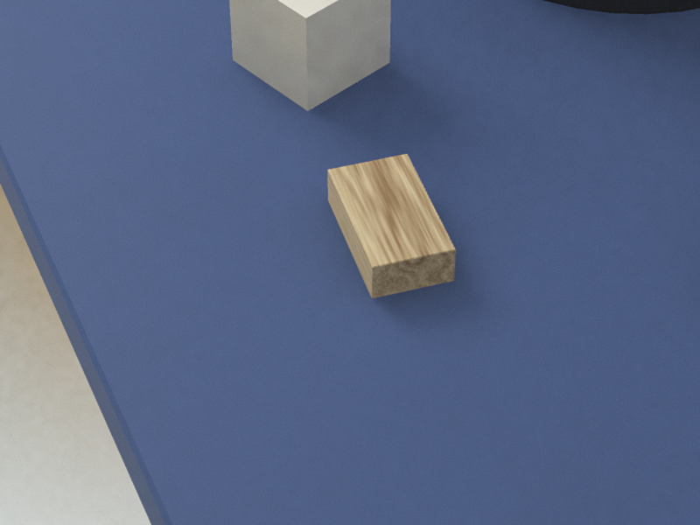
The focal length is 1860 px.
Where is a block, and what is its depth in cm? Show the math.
Location: (390, 226)
Edges: (347, 244), (433, 206)
Size in pixels = sqrt((433 - 347)^2 + (244 - 206)^2) = 94 px
Real size ≈ 3.9 cm
Depth = focal length * real size / size in pixels = 1860 * 3.9 / 94 = 77.2 cm
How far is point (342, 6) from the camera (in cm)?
82.2
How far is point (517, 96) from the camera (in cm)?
85.1
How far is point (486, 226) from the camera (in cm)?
78.8
